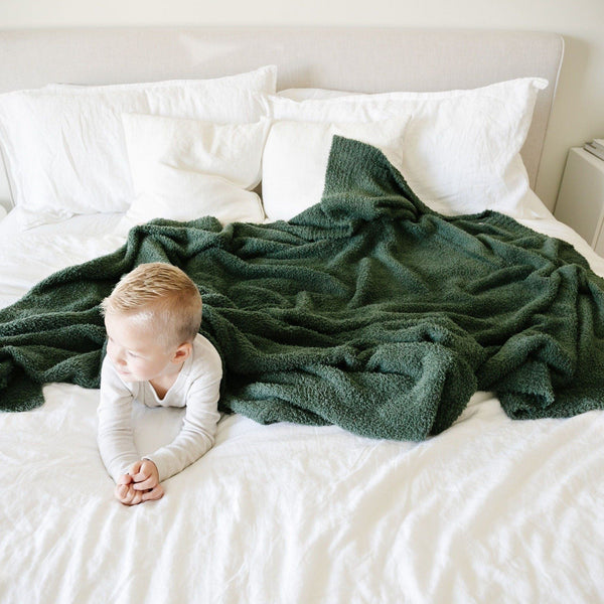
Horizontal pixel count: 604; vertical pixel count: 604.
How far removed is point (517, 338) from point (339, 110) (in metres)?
1.10

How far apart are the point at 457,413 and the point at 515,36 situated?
1637 millimetres

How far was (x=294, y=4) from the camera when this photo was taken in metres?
2.17

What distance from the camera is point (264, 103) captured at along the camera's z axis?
204 centimetres

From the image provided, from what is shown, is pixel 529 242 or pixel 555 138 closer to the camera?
pixel 529 242

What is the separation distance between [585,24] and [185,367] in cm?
205

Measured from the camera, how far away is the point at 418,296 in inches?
57.8

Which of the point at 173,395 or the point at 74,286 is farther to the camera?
the point at 74,286

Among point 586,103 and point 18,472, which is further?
point 586,103

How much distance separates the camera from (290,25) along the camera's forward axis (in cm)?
219

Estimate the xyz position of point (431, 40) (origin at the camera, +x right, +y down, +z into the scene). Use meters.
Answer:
(0.47, -0.94, 2.12)

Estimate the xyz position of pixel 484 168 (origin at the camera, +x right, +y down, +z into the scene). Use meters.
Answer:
(0.61, -0.44, 1.96)

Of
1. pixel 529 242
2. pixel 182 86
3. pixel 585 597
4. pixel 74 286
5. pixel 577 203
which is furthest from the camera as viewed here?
pixel 577 203

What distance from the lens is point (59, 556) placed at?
0.81 meters

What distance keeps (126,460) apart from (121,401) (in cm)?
11

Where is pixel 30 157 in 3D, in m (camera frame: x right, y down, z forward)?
(-0.90, -0.48, 1.95)

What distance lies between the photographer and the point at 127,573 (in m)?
0.79

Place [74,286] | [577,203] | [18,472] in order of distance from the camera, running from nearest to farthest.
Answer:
[18,472] → [74,286] → [577,203]

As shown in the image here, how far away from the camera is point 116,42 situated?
2096 millimetres

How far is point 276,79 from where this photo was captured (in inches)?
83.5

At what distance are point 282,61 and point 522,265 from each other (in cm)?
118

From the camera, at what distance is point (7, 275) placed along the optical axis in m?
1.54

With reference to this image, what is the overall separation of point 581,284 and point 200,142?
1.20m
